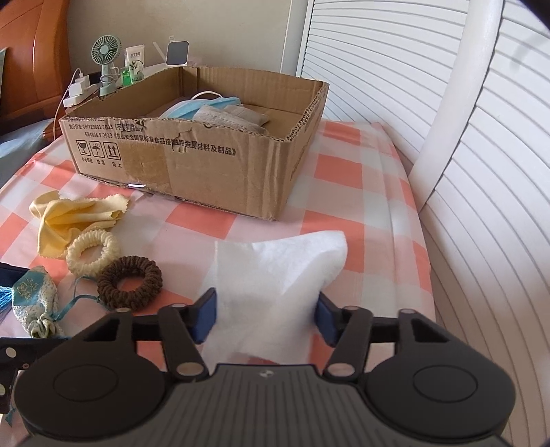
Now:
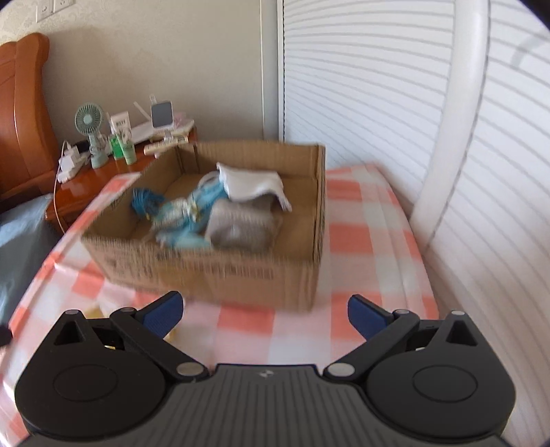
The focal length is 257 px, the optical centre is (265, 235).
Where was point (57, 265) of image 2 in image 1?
[36, 162]
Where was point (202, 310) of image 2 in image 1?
[156, 203]
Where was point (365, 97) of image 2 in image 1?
[381, 58]
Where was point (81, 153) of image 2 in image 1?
[92, 84]
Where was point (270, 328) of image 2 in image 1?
[226, 231]
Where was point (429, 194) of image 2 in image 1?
[432, 146]
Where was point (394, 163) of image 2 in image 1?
[400, 122]
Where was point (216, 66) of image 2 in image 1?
[241, 20]
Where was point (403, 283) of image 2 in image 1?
[392, 223]
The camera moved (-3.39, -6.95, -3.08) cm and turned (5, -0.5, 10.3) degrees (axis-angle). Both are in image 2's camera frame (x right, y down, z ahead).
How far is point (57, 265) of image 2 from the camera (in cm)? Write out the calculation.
Same point in image 1: (36, 162)
Lens distortion: too large to triangulate
Depth ~ 29.9 cm
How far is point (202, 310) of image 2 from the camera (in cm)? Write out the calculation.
Same point in image 1: (156, 203)
Lens distortion: too large to triangulate
Depth ~ 25.4 cm
